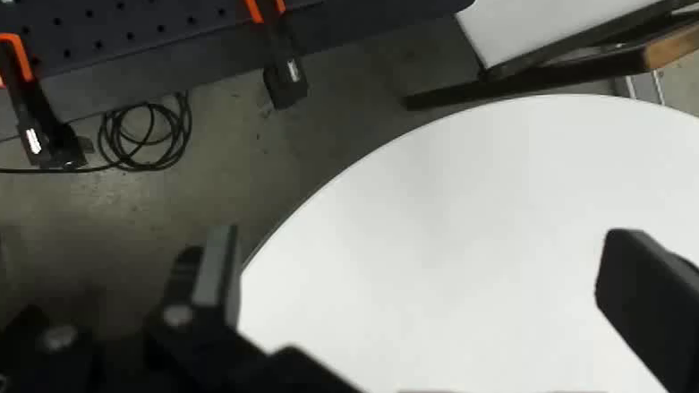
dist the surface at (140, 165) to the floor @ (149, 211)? approx 10.4 cm
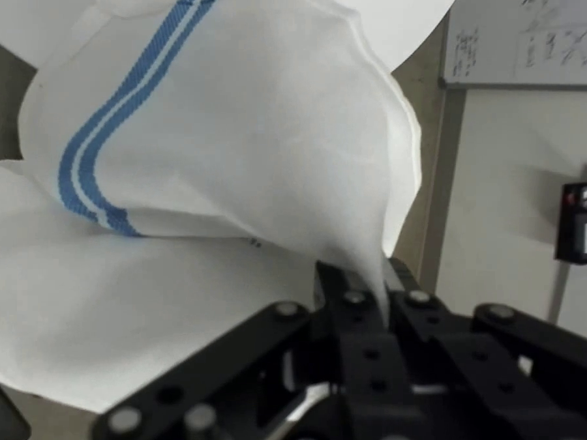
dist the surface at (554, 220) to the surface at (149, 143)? approx 194.5 cm
